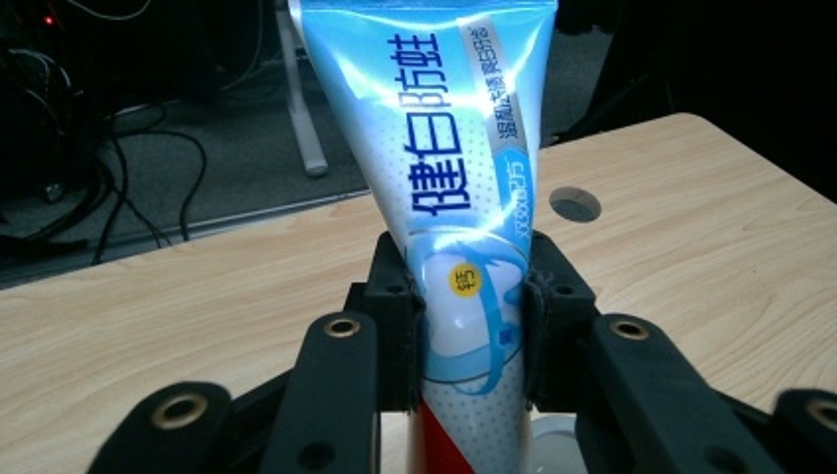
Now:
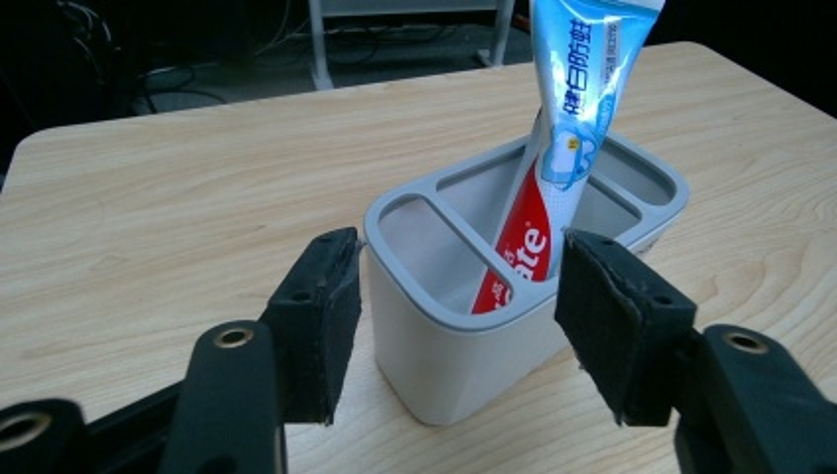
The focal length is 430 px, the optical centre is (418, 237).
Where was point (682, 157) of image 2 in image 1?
[686, 298]
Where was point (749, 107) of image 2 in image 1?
[760, 209]
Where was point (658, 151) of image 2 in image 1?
[657, 291]
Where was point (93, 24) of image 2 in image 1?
[50, 70]
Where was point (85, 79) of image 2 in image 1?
[41, 134]
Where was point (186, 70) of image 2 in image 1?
[156, 107]
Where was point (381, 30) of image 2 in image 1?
hidden
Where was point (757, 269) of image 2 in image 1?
out of view
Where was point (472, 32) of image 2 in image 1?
hidden
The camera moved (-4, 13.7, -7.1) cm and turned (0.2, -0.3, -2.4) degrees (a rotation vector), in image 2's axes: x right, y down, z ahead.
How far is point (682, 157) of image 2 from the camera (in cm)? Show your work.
In image 1: (686, 298)
Lens distortion: small
Corrected for the turn = (686, 298) rotated by (-0.2, 0.3, 2.4) degrees = (686, 311)
Shift in y = 311 - 157 = 154 px
Pixels from centre = 311 - 237 = 74 px
Depth = (focal length · move down - pixels from centre · move ahead) / shift = (430 · 13.7 - 74 · (-7.1)) / 154 = (5891 - (-525.4)) / 154 = 6416.4 / 154 = 41.7 cm
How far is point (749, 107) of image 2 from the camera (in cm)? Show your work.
In image 1: (760, 209)
Lens distortion: small
Corrected for the turn = (760, 209) rotated by (-0.2, 0.3, 2.4) degrees = (764, 225)
Shift in y = 225 - 107 = 118 px
Pixels from centre = 225 - 237 = -12 px
Depth = (focal length · move down - pixels from centre · move ahead) / shift = (430 · 13.7 - (-12) · (-7.1)) / 118 = (5891 - 85.2) / 118 = 5805.8 / 118 = 49.2 cm
